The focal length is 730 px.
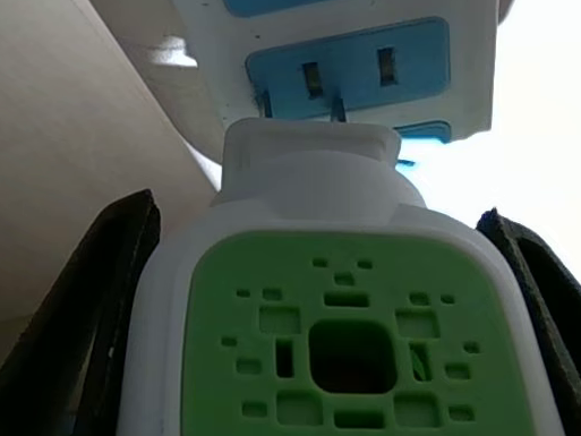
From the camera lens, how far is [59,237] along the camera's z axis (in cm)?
143.1

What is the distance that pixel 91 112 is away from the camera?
1.178 m

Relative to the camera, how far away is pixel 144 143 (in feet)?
4.073

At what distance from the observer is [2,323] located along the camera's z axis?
5.586 ft

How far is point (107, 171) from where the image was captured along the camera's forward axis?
1.288 metres

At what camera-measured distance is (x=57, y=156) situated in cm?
125.6

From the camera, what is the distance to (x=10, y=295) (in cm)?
160.4

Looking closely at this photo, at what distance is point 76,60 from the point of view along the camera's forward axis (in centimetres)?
109.4

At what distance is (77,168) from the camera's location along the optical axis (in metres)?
1.279
